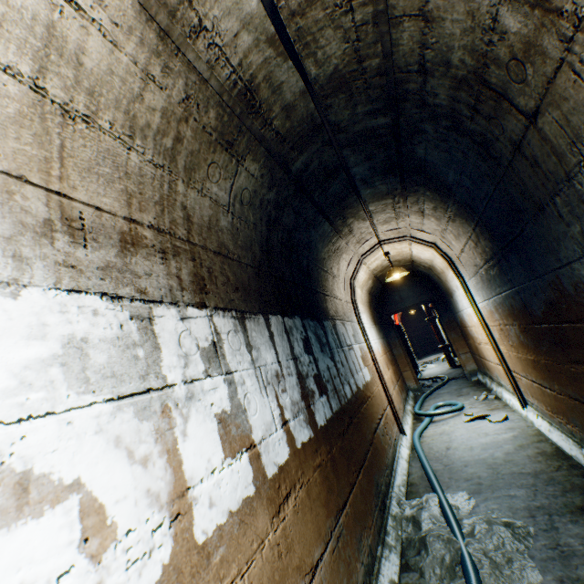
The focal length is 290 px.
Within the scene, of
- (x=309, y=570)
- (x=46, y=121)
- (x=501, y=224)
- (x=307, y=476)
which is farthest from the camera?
(x=501, y=224)

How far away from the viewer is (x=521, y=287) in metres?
2.39

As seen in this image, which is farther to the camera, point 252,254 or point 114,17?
point 252,254

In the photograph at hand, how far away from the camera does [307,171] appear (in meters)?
2.44

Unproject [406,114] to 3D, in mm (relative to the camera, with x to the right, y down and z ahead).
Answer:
(796, -1233, 2029)

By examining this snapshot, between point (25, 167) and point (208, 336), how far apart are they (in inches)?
33.4

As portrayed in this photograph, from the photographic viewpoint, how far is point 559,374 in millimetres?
2389

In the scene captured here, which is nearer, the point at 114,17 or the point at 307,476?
the point at 114,17

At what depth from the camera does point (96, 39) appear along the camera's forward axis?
1.04m

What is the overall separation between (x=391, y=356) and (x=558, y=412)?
4473mm

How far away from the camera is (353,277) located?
5.03 meters

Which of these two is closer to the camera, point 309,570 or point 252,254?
point 309,570

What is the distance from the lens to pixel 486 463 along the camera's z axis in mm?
3094

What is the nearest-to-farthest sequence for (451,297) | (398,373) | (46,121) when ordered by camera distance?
1. (46,121)
2. (451,297)
3. (398,373)

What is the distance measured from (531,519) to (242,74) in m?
3.48

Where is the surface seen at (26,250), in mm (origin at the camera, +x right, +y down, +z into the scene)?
(-727, -114, 801)

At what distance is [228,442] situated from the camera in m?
1.19

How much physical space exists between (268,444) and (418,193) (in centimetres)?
291

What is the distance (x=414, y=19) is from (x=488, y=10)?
1.09 feet

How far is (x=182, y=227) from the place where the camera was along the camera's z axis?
144 cm

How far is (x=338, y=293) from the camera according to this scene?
4.19 metres

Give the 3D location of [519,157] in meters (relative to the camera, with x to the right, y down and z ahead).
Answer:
(1.26, -0.74, 1.61)

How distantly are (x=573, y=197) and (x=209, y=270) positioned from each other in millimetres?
1785
